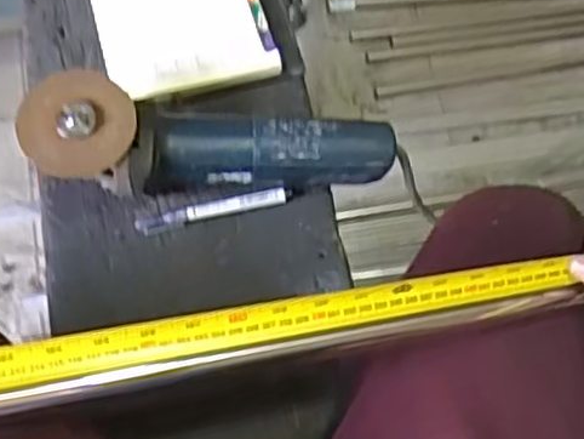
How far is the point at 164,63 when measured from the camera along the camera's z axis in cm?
70.6

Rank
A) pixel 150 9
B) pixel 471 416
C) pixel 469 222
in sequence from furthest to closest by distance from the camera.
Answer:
pixel 150 9
pixel 469 222
pixel 471 416

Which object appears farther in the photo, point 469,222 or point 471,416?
point 469,222

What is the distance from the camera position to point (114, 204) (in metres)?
0.68

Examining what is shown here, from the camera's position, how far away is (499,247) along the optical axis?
1.897 feet

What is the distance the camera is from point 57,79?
60.5 centimetres

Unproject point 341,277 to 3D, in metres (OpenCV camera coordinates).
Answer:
(0.041, 0.048, 0.669)

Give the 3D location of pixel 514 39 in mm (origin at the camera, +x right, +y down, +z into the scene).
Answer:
(342, -277, 1219)

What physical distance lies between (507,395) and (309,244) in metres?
0.25

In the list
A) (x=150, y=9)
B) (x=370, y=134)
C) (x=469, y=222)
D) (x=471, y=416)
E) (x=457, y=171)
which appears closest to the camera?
(x=471, y=416)

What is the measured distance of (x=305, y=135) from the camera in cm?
64.4

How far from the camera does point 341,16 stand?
1.20 m

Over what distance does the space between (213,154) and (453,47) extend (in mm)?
686

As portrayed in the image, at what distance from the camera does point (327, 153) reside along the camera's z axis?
0.65 m

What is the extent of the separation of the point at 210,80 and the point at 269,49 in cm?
6.3

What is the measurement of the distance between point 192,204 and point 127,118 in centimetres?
10.3

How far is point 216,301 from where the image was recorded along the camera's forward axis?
2.159 ft

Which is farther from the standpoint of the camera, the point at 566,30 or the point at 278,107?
the point at 566,30

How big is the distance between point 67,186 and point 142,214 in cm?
7.0

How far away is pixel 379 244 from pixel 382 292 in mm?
627

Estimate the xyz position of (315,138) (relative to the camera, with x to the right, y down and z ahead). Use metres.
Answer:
(0.019, -0.065, 0.646)

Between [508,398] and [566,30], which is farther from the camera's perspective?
[566,30]

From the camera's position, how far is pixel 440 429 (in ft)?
1.52
